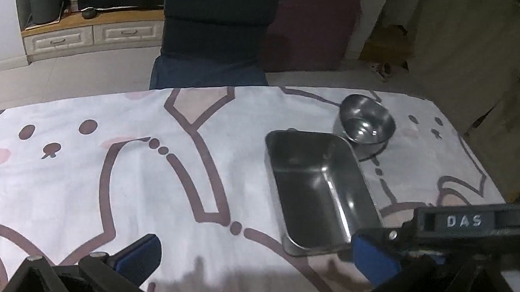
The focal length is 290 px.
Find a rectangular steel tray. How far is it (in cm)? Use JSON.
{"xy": [316, 193], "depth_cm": 33.4}
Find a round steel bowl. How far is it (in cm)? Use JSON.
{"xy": [366, 121], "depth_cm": 42.6}
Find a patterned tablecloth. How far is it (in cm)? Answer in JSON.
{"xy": [102, 181], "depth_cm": 27.7}
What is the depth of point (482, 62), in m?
1.845
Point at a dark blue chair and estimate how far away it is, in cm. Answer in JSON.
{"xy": [215, 14], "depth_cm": 89.4}
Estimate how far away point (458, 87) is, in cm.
213.5
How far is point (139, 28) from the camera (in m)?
1.625
